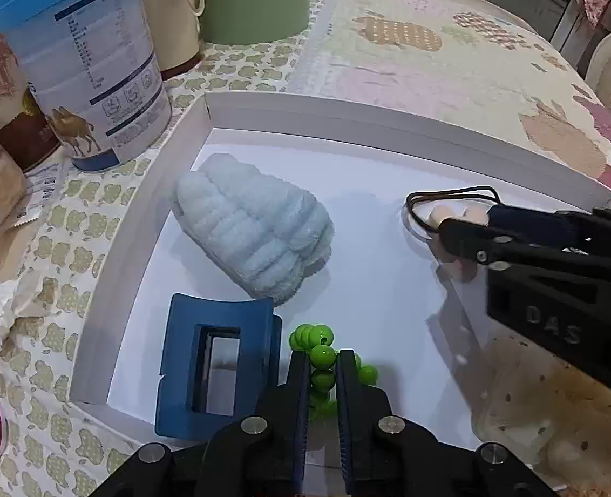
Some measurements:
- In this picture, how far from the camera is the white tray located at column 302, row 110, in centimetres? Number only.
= 21.2
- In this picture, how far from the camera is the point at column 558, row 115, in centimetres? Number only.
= 28.2
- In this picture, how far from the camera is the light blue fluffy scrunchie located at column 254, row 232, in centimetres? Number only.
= 14.7
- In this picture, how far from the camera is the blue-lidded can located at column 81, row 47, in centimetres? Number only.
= 13.6
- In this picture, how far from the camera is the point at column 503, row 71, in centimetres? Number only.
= 31.5
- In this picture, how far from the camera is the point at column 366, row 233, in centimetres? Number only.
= 19.0
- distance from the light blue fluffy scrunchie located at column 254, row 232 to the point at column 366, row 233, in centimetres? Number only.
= 7.3
